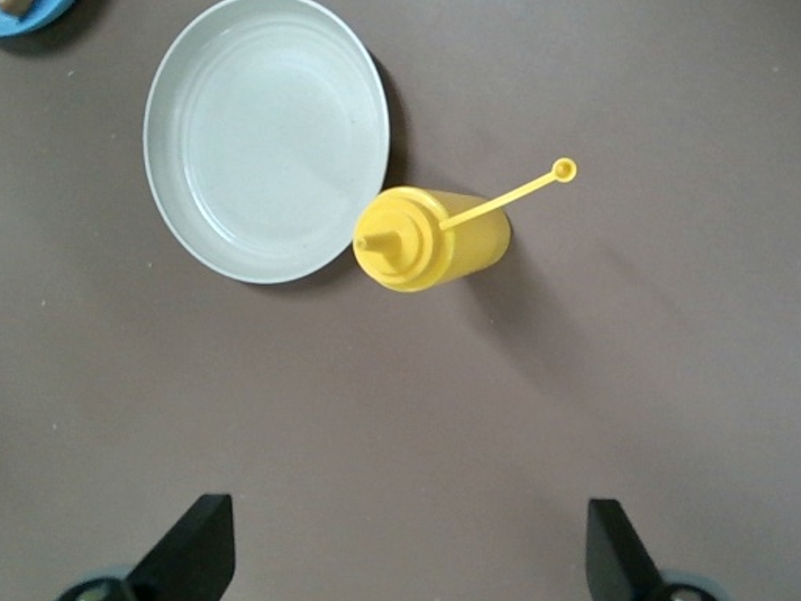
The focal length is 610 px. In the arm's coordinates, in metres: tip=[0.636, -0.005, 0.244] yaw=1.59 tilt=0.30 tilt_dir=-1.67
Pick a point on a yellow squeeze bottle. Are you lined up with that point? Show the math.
Yellow squeeze bottle: at (422, 238)
Where the gripper would land: (544, 352)
Gap right in the picture: about -0.031 m
Gap up in the picture: about 0.075 m
Picture right, in the arm's axes = (cos(yaw), sin(yaw)) = (cos(1.59), sin(1.59)) = (-0.019, 1.000)
Picture up, in the arm's axes = (-sin(yaw), cos(yaw)) = (-1.000, -0.019)
Move = gap right * picture right + gap up * picture up = -0.031 * (-0.019, 1.000) + 0.075 * (-1.000, -0.019) = (-0.074, -0.032) m
Goal = tip + move = (0.636, -0.005) + (-0.074, -0.032) = (0.562, -0.037) m
Length of the move = sqrt((-0.074)^2 + (-0.032)^2) = 0.081 m
Lined up (within 0.02 m)? 0.081 >= 0.02, so no
